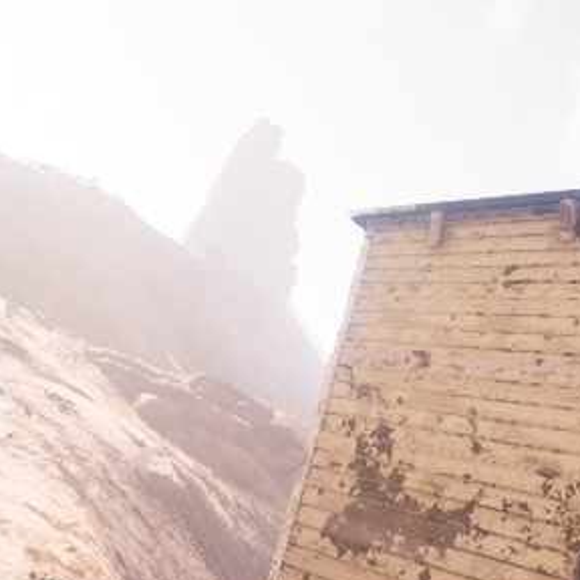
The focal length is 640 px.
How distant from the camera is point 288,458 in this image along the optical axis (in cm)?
4035

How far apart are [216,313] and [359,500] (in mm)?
63909

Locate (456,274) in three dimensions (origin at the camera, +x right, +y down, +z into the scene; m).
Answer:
(2.16, -0.26, 8.45)

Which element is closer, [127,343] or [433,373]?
[433,373]

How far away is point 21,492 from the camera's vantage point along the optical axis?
15.7 m

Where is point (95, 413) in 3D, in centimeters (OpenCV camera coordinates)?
(-667, 398, 2375)

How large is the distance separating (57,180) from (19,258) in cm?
1329

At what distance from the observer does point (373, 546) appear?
7652mm

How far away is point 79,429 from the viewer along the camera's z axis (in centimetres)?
2145

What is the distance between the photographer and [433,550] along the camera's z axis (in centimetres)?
723

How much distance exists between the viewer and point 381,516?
774 centimetres

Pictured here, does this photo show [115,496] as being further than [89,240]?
No

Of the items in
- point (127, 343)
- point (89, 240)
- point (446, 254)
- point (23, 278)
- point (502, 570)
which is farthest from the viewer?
point (89, 240)

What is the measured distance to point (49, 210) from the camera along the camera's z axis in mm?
46619

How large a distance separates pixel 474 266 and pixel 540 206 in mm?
1134

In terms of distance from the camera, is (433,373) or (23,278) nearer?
(433,373)

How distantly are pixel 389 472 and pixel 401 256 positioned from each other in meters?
2.84

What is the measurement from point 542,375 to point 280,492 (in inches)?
1222

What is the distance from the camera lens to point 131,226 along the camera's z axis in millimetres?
63051

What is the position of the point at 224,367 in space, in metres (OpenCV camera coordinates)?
(-6.28, 6.83, 65.79)

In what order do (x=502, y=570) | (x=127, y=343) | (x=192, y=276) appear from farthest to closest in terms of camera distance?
(x=192, y=276), (x=127, y=343), (x=502, y=570)

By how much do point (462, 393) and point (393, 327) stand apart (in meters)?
1.36

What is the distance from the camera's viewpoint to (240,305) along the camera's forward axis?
78.5 meters
